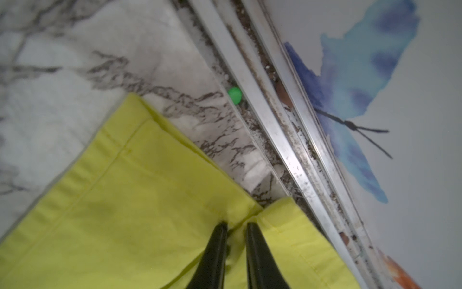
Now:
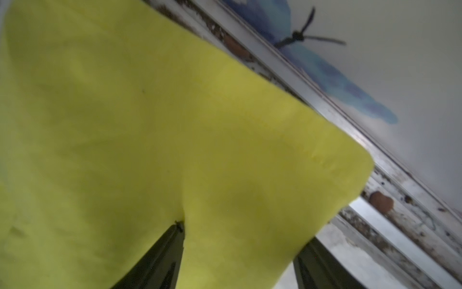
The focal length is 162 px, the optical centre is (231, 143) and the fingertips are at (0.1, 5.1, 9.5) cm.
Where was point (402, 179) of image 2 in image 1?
[358, 225]
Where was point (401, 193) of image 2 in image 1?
[351, 233]
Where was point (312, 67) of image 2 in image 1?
[341, 144]
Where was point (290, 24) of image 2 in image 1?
[352, 117]
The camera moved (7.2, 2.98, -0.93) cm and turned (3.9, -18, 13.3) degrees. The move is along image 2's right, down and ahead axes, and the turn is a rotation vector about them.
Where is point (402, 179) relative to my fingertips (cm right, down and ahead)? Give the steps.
Same point in image 1: (358, 225)
Lens distortion: small
With the camera's turn undone = (358, 225) rotated by (-3.9, 18, -13.3) degrees = (511, 225)
Disparity in x = 511 - 402 = 109 px
Pixels from centre = 511 - 231 = 280 px
Depth = (focal length × move right - pixels from centre × move ahead) / disparity = (162 × 7.2 - 280 × (-0.93)) / 109 = (1166.4 - (-260.4)) / 109 = 1426.8 / 109 = 13.1 cm
Right of the camera ≈ 13.8 cm
Down from the camera ≈ 2.7 cm
From the fingertips = (right, down, depth) - fingertips = (13.8, 2.7, 13.1) - (0.1, 5.1, 9.5) = (13.7, -2.4, 3.6) cm
Would closing now pinch that exact spot? no
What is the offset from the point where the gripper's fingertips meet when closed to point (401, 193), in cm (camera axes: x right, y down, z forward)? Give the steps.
Same point in image 1: (351, 233)
Lens distortion: small
With the camera's turn undone = (351, 233) rotated by (-3.9, 18, -13.3) degrees = (501, 238)
Disparity in x = 501 - 401 = 100 px
Pixels from centre = 501 - 231 = 270 px
Depth = (focal length × move right - pixels from centre × move ahead) / disparity = (162 × 7.2 - 270 × (-0.93)) / 100 = (1166.4 - (-251.1)) / 100 = 1417.5 / 100 = 14.2 cm
Right of the camera ≈ 14.9 cm
Down from the camera ≈ 4.1 cm
From the fingertips = (right, down, depth) - fingertips = (14.9, 4.1, 14.2) - (0.1, 5.1, 9.5) = (14.8, -1.0, 4.7) cm
Would closing now pinch that exact spot? no
